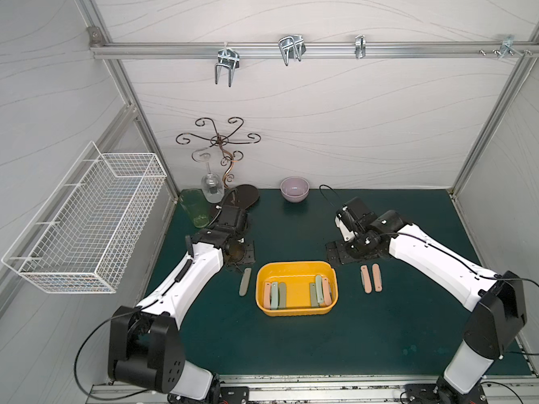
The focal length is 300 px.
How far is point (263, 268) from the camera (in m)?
0.935
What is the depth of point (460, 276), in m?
0.491
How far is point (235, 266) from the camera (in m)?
0.761
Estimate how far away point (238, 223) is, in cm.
69.9
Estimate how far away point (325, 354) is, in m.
0.830
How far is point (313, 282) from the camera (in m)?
0.962
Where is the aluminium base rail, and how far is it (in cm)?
(373, 397), 76.8 cm
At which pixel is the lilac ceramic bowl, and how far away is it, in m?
(293, 190), 1.207 m
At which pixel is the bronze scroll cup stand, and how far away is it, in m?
(238, 197), 1.194 m
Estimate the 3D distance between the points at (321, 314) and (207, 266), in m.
0.459
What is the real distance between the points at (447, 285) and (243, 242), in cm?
49.9
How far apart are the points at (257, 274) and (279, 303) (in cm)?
11.3
